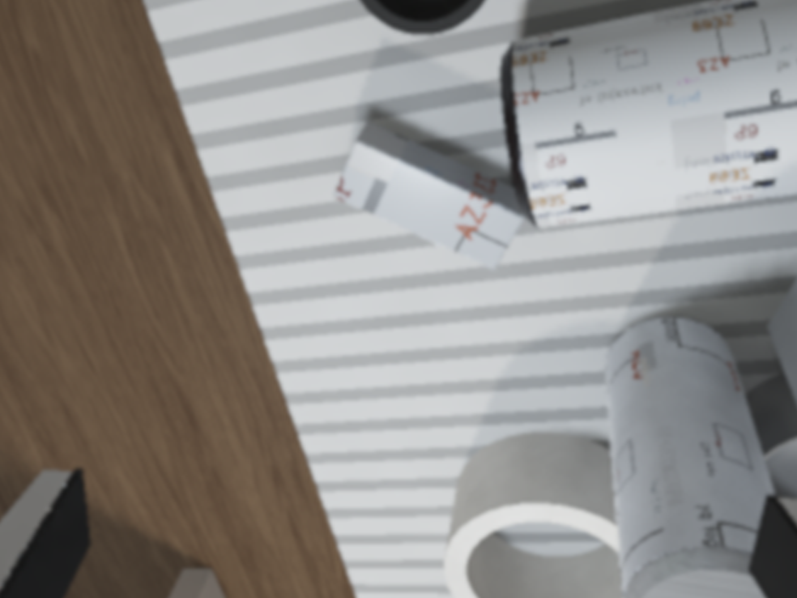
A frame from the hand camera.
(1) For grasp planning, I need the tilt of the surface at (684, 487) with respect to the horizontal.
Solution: 90 degrees.
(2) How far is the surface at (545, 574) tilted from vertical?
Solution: 0 degrees.
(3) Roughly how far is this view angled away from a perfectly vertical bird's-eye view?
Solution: 33 degrees.
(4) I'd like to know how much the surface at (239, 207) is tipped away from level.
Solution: 0 degrees.
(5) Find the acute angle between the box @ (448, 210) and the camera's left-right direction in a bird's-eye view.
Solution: 23 degrees.
